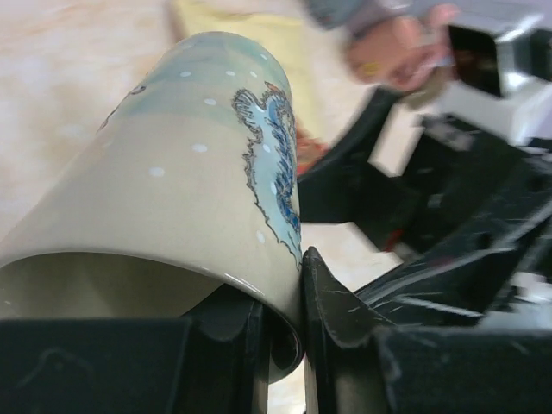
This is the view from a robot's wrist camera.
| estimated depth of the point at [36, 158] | 35.1 centimetres. |
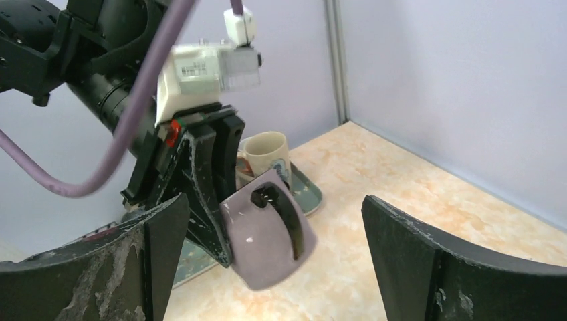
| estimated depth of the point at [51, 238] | 68.6 centimetres. |
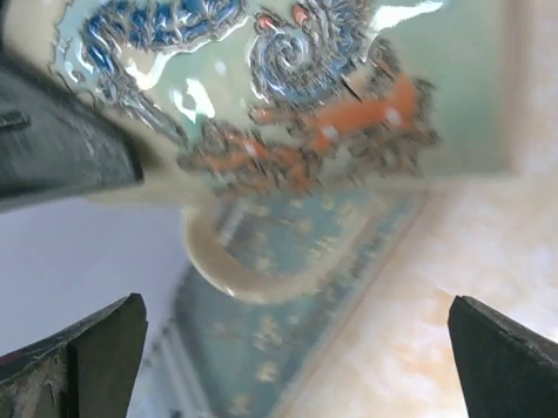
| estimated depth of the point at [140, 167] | 13.7 centimetres. |
